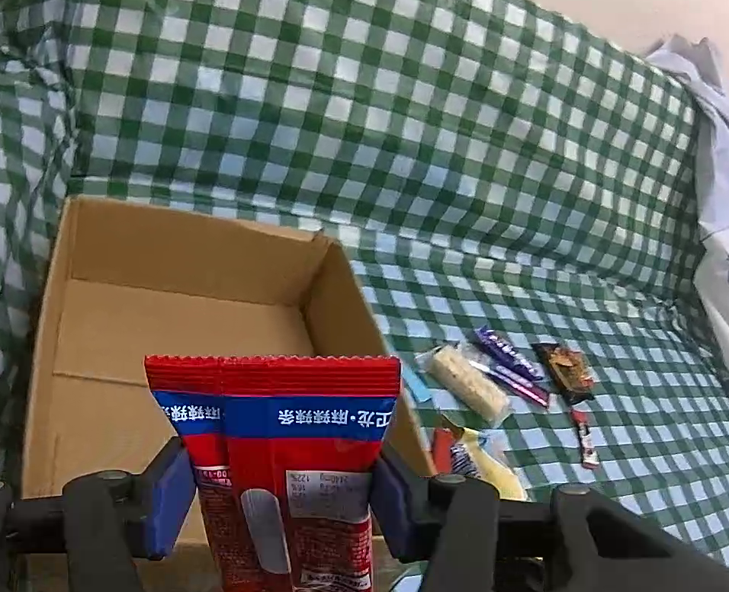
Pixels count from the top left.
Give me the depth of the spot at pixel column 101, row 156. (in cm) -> About 69.4 cm.
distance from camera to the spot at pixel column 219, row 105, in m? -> Around 0.719 m.
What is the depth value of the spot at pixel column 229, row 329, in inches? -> The spot at pixel column 229, row 329 sits about 22.9 in away.
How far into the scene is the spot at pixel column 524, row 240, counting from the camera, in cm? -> Looks like 98.4 cm.
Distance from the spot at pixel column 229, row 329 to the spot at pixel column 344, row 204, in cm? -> 35.0 cm or so.
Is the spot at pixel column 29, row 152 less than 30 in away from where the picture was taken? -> yep
